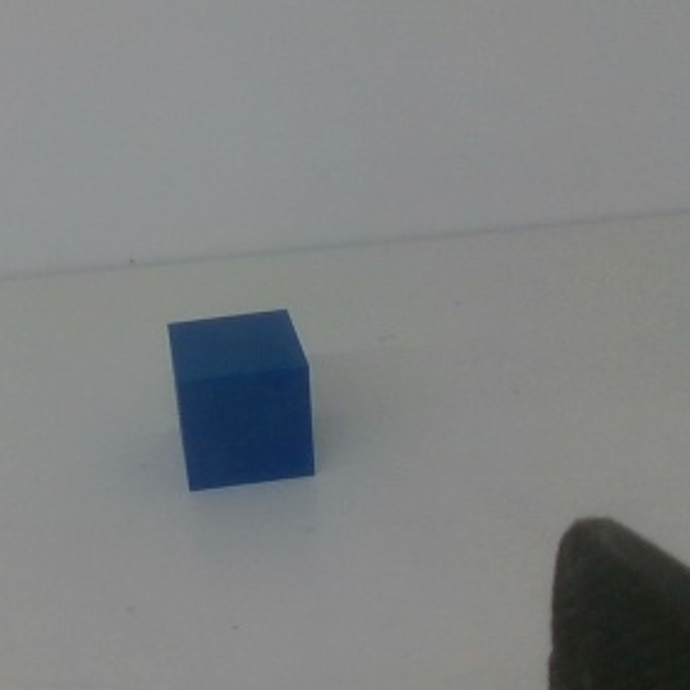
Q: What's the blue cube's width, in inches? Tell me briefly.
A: I'd say 2.0 inches.
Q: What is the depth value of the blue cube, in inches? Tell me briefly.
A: About 16.5 inches from the camera.
